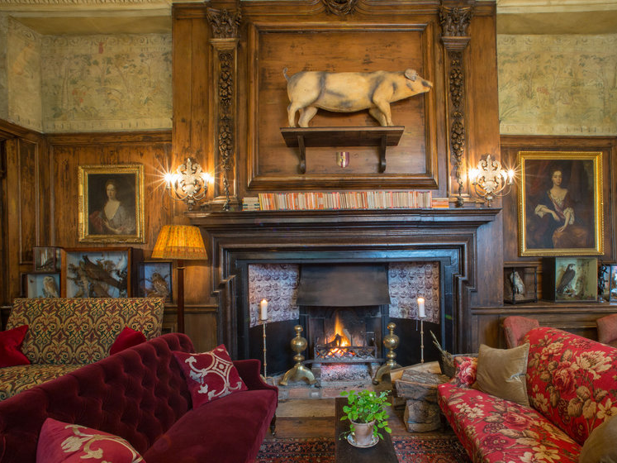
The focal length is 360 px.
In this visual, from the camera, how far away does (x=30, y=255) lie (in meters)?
4.15

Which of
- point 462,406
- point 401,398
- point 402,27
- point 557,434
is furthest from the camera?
point 402,27

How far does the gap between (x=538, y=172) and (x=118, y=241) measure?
4.78 metres

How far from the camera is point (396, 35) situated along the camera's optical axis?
371cm

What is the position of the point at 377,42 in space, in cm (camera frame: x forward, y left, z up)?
(373, -73, 196)

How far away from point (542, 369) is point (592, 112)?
130 inches

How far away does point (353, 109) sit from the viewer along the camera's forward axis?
355cm

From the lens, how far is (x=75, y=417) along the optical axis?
66.7 inches

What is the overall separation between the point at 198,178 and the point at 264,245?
93 centimetres

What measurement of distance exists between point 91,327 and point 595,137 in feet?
18.2

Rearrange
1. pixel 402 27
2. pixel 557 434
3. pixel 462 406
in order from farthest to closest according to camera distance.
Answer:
pixel 402 27 → pixel 462 406 → pixel 557 434

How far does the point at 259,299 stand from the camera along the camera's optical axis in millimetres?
3949

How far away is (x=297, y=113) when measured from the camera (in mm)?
3737

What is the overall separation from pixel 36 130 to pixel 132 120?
1.03m

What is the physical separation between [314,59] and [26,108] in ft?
10.3

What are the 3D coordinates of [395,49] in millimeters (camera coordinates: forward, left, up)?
(3706, -908, 1891)

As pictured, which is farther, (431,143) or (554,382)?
(431,143)

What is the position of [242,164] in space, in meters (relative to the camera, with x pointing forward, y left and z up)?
(3.73, 0.65, 0.68)

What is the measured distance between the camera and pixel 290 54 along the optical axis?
12.4 feet

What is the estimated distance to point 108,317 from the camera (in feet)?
11.3

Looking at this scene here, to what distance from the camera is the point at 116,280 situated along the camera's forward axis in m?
4.02

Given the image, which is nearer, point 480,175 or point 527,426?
point 527,426

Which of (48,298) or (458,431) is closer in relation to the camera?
(458,431)
